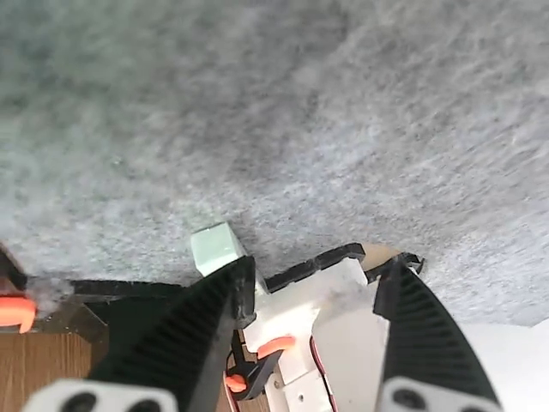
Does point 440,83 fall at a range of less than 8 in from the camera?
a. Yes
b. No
a
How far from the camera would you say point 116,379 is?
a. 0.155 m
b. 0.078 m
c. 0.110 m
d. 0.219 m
b
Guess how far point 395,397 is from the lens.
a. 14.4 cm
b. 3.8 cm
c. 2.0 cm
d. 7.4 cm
d
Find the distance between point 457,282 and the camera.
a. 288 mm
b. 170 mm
a
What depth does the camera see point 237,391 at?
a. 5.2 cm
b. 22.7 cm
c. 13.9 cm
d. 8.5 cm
b
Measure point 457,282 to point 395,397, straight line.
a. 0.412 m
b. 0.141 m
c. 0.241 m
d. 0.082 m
c
